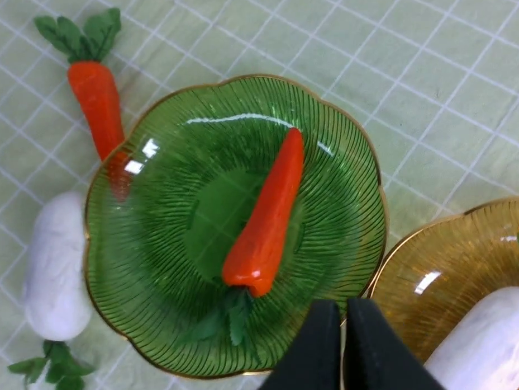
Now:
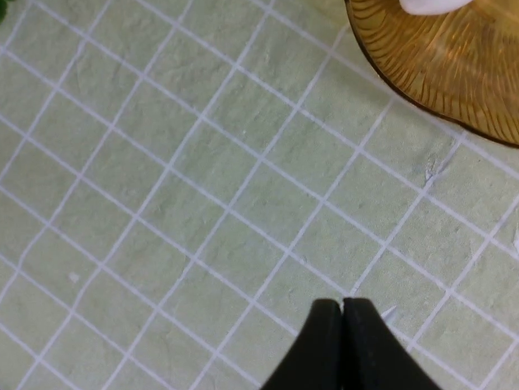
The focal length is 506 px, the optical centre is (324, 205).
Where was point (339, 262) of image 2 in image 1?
out of view
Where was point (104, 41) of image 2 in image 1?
out of view
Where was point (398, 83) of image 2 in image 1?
out of view
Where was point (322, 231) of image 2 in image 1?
out of view
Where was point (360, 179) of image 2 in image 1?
out of view
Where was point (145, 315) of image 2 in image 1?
out of view
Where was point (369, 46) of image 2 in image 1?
out of view
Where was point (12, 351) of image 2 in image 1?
out of view
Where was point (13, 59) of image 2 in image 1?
out of view
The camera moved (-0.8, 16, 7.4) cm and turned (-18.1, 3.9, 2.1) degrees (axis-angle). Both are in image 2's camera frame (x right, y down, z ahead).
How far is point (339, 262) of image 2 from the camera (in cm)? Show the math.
In image 1: out of view, so can't triangulate
Depth by eye ≈ 32.0 cm
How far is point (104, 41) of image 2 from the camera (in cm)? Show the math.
In image 1: out of view, so can't triangulate
Depth by eye ≈ 33.9 cm
